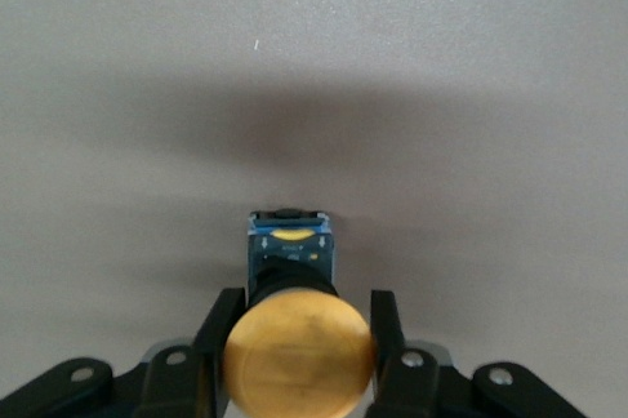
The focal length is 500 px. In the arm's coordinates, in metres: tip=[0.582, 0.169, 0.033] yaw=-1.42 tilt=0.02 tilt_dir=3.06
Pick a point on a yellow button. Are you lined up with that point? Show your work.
Yellow button: pixel (298, 361)
Spot straight below the gripper: (310, 320)
Gap right in the picture ≈ -0.001 m
Gap up in the picture ≈ 0.008 m, ignoring height (the point only appears below the landing spot because of the viewpoint)
Picture right, in the arm's axes = (cos(yaw), sin(yaw)) = (cos(-1.42), sin(-1.42)) = (0.150, -0.989)
Picture up, in the arm's axes = (-sin(yaw), cos(yaw)) = (0.989, 0.150)
Move = gap right × picture right + gap up × picture up = -0.001 × (0.150, -0.989) + 0.008 × (0.989, 0.150) = (0.008, 0.002) m
Target = tip + move = (0.582, 0.169) + (0.008, 0.002) = (0.590, 0.171) m
Distance to move = √(0.008² + 0.002²) = 0.008 m
Lined up (within 0.02 m)? 0.008 < 0.02, so yes
